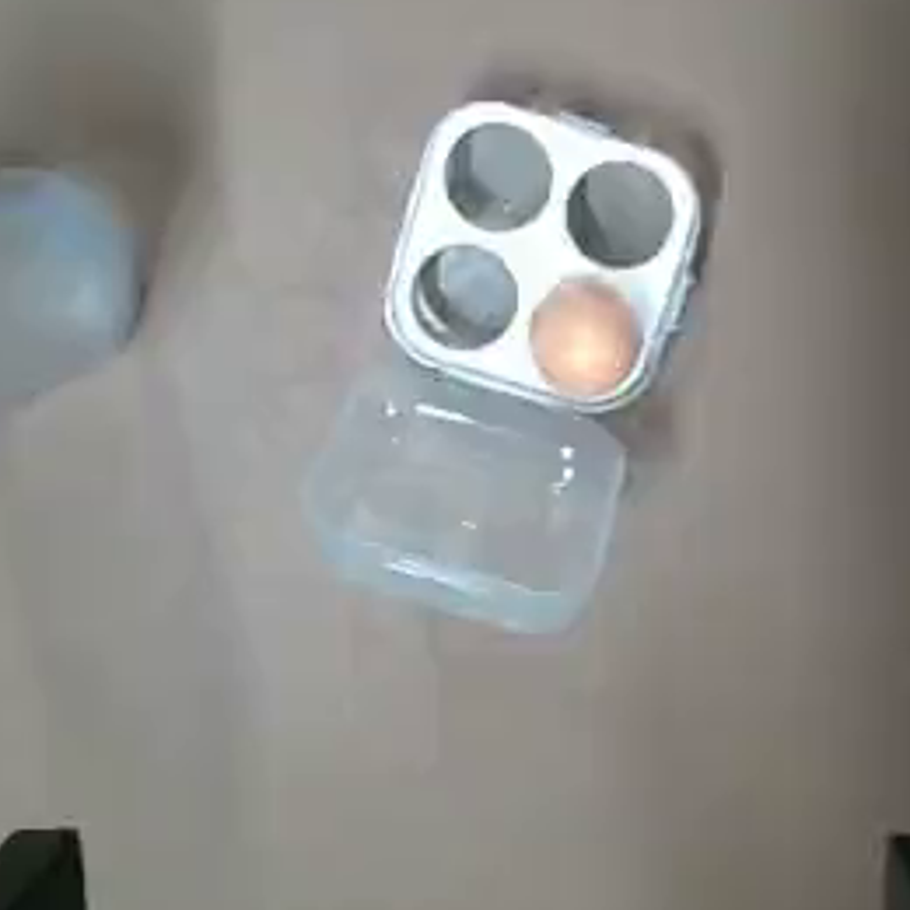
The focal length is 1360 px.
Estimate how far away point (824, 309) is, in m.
0.54
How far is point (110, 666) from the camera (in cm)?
59.1
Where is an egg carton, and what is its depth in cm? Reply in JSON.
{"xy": [533, 201], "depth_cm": 51.6}
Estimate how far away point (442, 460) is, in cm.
49.8
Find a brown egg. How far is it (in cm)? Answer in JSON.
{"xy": [579, 327], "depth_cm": 49.3}
